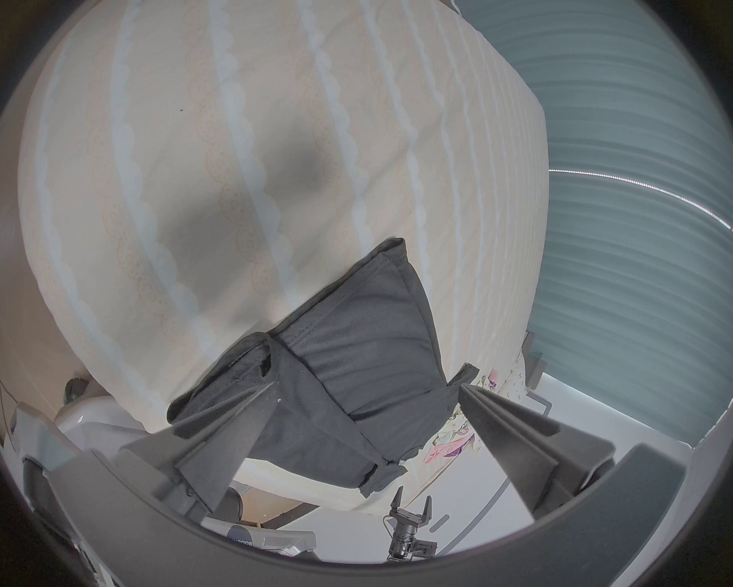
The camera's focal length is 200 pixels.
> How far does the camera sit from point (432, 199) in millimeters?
213
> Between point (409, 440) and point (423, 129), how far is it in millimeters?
586
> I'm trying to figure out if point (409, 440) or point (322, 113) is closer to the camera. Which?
point (322, 113)
